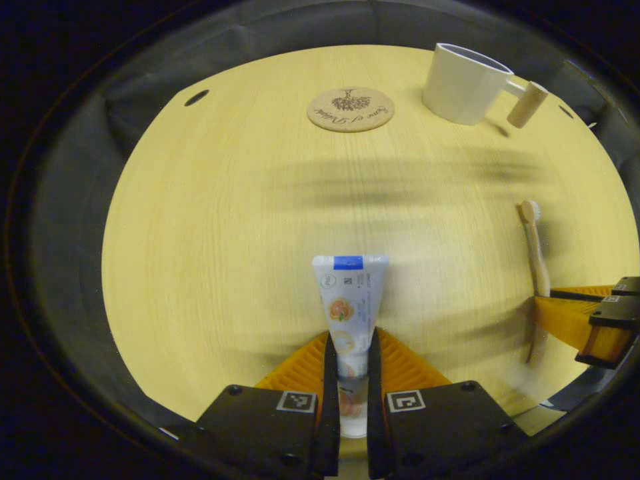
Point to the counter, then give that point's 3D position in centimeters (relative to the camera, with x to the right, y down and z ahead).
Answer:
[219,220], at (-9.6, -2.1, 18.5)

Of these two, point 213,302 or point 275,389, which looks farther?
point 213,302

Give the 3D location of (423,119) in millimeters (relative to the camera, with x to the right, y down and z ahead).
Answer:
(106, -150, 175)

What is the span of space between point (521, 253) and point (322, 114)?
0.256 metres

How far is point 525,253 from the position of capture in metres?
0.130

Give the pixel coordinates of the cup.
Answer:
(467, 84)

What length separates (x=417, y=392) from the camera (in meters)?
0.056

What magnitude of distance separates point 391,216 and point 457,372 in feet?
0.545

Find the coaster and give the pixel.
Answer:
[350,109]

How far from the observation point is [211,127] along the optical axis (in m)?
0.220

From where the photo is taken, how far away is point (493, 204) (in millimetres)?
146

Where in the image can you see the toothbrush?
[535, 257]

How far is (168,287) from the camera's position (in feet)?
0.601

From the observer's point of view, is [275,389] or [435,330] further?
[435,330]

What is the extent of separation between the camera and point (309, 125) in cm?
19.3

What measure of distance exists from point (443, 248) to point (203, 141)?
299 millimetres

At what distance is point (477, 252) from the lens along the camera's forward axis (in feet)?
0.463

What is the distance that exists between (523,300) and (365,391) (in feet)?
0.547

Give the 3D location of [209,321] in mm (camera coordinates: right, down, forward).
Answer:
(-106, 84, 167)

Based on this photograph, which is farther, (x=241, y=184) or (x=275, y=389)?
(x=241, y=184)

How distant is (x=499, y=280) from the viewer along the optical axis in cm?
13.1
